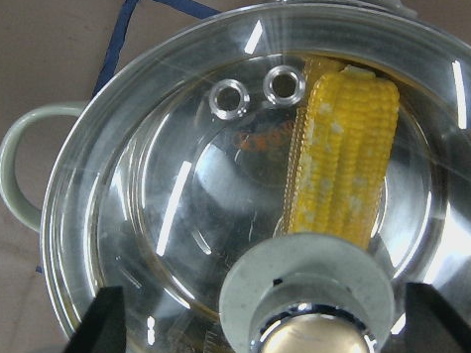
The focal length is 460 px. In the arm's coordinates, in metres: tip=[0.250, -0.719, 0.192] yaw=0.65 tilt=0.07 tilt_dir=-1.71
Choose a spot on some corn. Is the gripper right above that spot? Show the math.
Corn: pixel (338, 165)
Going straight down, the gripper lands at: (259, 263)
Gap right in the picture ≈ 0.044 m
Gap up in the picture ≈ 0.023 m
Picture right, in the arm's axes = (cos(yaw), sin(yaw)) = (cos(0.65), sin(0.65)) = (0.796, 0.605)
Picture up, in the arm's axes = (-sin(yaw), cos(yaw)) = (-0.605, 0.796)
Move = gap right · picture right + gap up · picture up = 0.044 · (0.796, 0.605) + 0.023 · (-0.605, 0.796) = (0.021, 0.045) m
Target = tip + move = (0.250, -0.719) + (0.021, 0.045) = (0.271, -0.674) m
Distance to move = √(0.021² + 0.045²) = 0.050 m
Lined up (within 0.02 m)? 0.050 ≥ 0.02, so no
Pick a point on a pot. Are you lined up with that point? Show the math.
Pot: pixel (167, 187)
Going straight down, the gripper lands at: (259, 263)
Gap right in the picture ≈ -0.059 m
Gap up in the picture ≈ -0.005 m (measured in the arm's xy plane; from this camera angle, the point appears above the landing spot)
Picture right, in the arm's axes = (cos(yaw), sin(yaw)) = (cos(0.65), sin(0.65)) = (0.796, 0.605)
Picture up, in the arm's axes = (-sin(yaw), cos(yaw)) = (-0.605, 0.796)
Move = gap right · picture right + gap up · picture up = -0.059 · (0.796, 0.605) + (-0.005) · (-0.605, 0.796) = (-0.044, -0.040) m
Target = tip + move = (0.250, -0.719) + (-0.044, -0.040) = (0.206, -0.759) m
Distance to move = √((-0.044)² + (-0.040)²) = 0.059 m
Lined up (within 0.02 m)? 0.059 ≥ 0.02, so no
